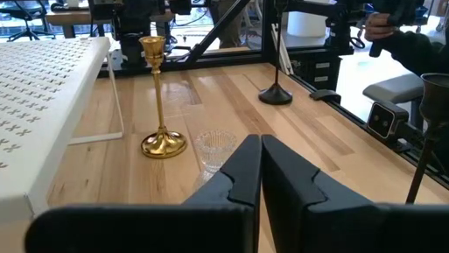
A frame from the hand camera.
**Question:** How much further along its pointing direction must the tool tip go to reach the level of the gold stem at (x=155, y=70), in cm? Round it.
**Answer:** 28 cm

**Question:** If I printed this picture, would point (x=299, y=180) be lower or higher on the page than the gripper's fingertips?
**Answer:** Lower

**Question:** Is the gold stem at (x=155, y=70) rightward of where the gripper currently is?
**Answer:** No

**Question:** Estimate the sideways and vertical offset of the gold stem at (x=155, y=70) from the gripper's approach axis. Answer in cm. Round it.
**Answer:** 12 cm to the left and 4 cm down

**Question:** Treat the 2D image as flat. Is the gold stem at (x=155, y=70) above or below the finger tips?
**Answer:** Above

